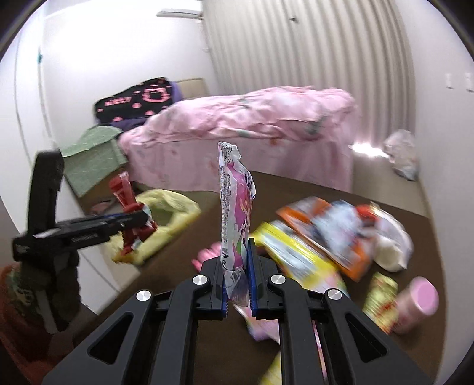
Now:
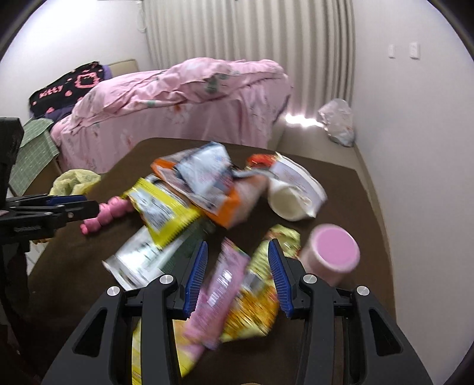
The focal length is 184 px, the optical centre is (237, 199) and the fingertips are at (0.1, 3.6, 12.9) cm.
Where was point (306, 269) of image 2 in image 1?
[403, 312]
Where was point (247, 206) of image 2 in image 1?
[368, 262]
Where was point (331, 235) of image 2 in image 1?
[425, 289]
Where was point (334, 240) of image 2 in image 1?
[426, 292]
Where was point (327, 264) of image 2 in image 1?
[421, 310]
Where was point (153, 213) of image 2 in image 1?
[294, 265]
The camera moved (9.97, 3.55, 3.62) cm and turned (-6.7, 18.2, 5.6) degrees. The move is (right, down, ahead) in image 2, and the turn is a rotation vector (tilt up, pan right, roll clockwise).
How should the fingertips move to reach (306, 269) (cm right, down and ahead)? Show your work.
Same point in image 1: (403, 312)
Lens distortion: too large to triangulate
Depth by eye ≈ 15.2 cm
Right of the camera ≈ 6.4 cm
Down from the camera ≈ 6.5 cm
Offset = (right, down, depth) − fingertips = (6.4, 6.5, 15.2) − (0.1, 3.6, 12.9) = (6.3, 2.9, 2.3) cm
Would closing now pinch that exact spot? no
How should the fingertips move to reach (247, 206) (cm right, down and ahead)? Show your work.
Same point in image 1: (368, 262)
Lens distortion: too large to triangulate
Depth by eye ≈ 20.9 cm
Right of the camera = (x − centre x) × depth / focal length = (247 − 237) × 20.9 / 184 = 1.1 cm
Down from the camera = (y − centre y) × depth / focal length = (206 − 199) × 20.9 / 184 = 0.8 cm
Offset = (right, down, depth) − fingertips = (1.1, 0.8, 20.9) − (0.1, 3.6, 12.9) = (1.0, -2.8, 8.0) cm
Would closing now pinch that exact spot? no
